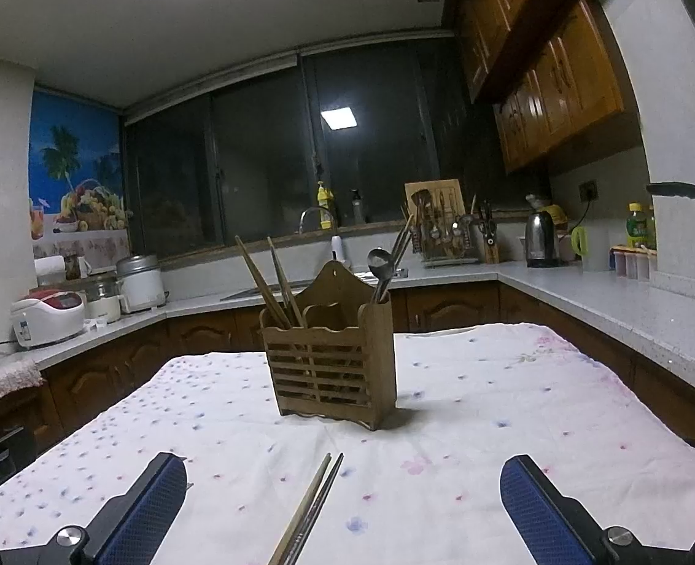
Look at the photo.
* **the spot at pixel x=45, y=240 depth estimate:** 156.5cm
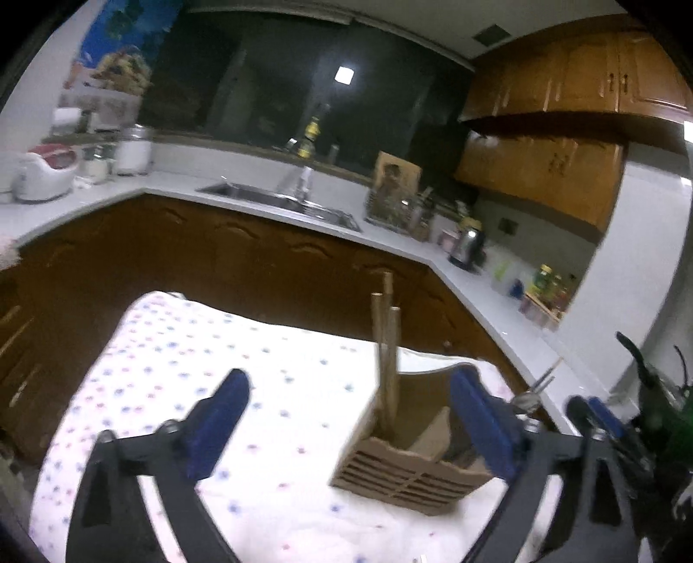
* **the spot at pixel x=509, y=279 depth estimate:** 111.4cm
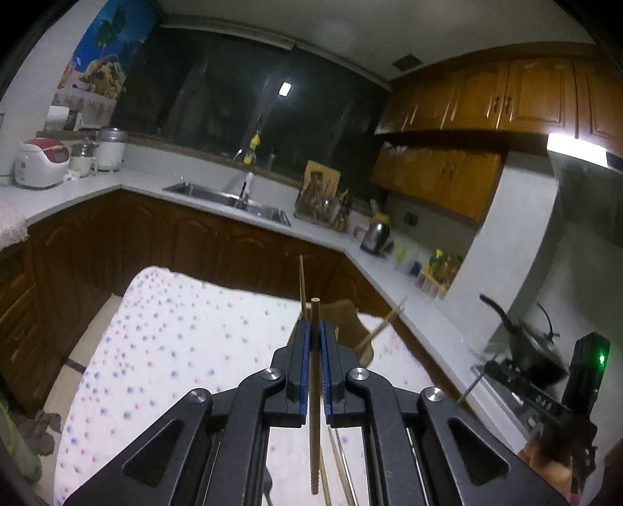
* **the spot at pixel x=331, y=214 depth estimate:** 178.6cm
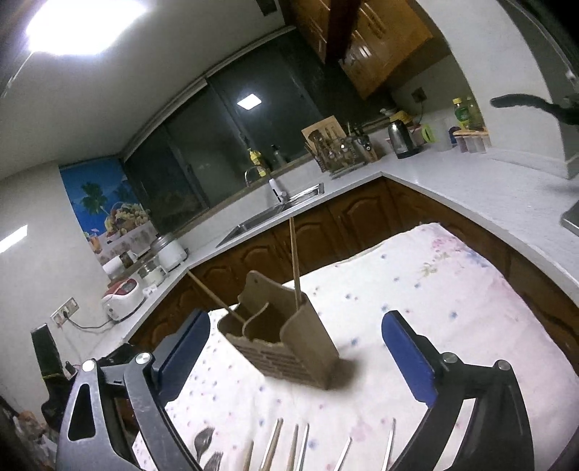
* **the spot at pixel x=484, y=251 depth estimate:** 37.0cm
